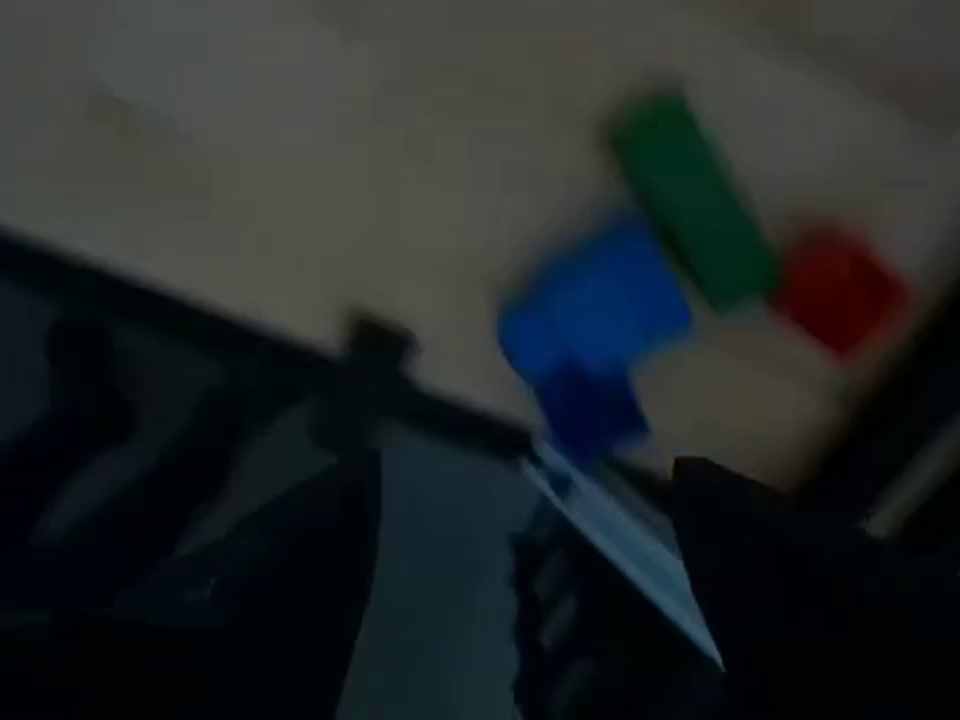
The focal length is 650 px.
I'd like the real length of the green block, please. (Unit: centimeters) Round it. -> 7 cm
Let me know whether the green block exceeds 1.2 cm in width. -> yes
